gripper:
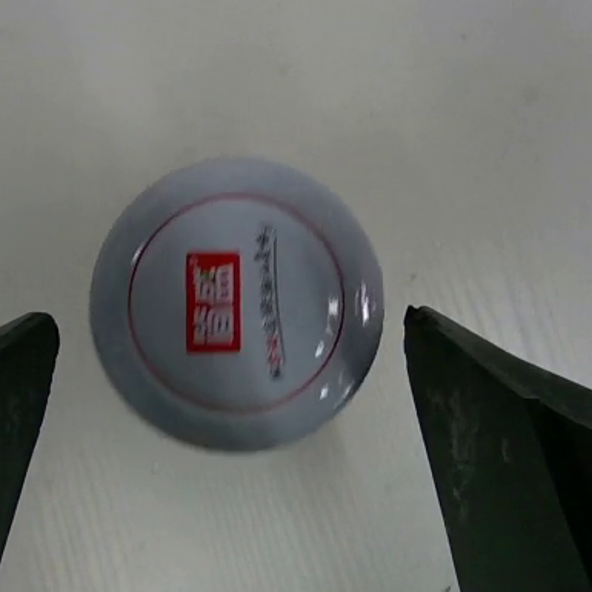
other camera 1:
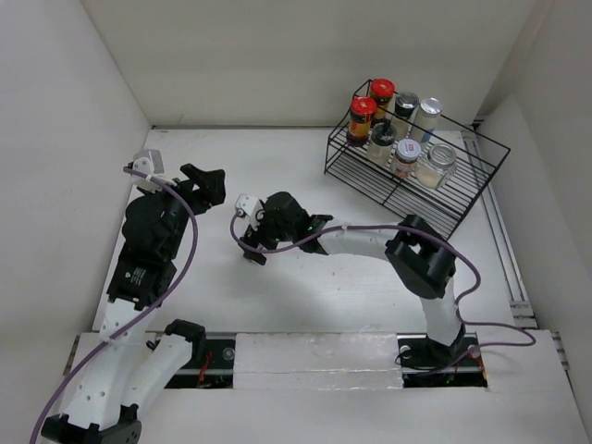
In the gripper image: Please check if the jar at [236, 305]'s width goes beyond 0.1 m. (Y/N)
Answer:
N
